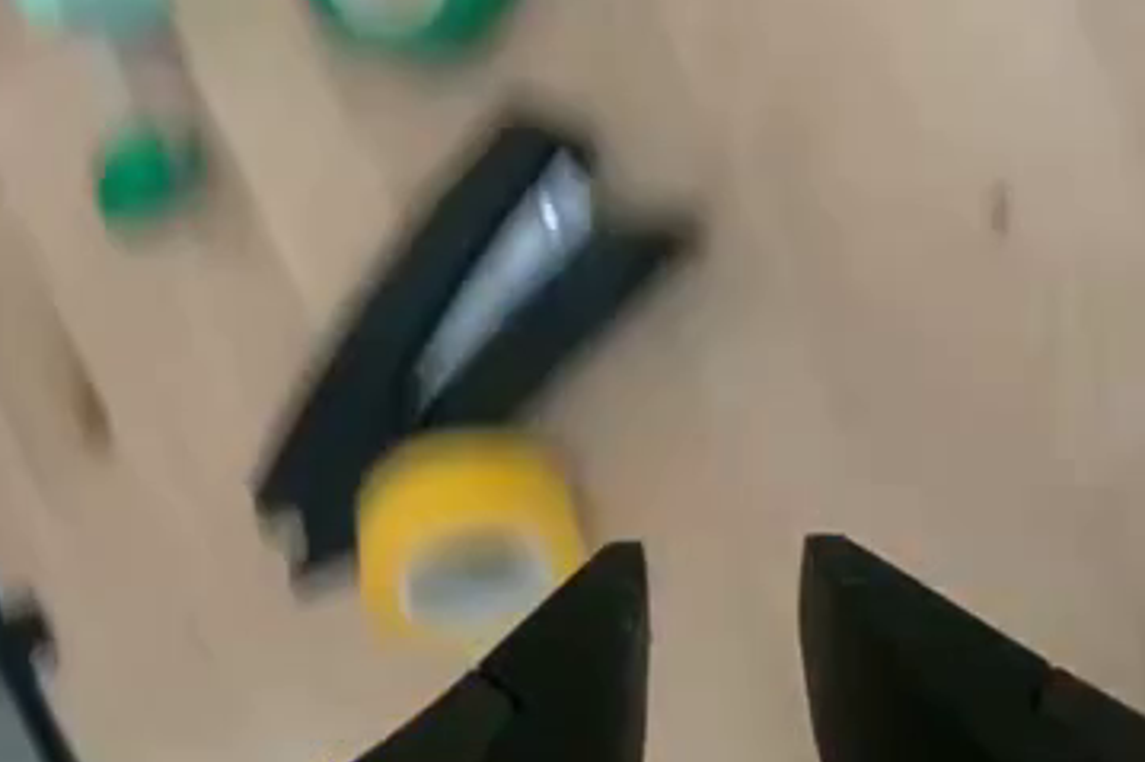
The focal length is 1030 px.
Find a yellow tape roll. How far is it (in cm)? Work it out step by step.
Position in the image: (470, 524)
Endpoints: (358, 537), (582, 537)
Size in the image = 582 - 358 = 224 px
Real size ≈ 5.9 cm
Depth = focal length × real size / size in the image = 1030 × 5.9 / 224 = 27.1 cm
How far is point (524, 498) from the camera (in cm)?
27.0
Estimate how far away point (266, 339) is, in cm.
33.5
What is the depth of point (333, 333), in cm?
32.7
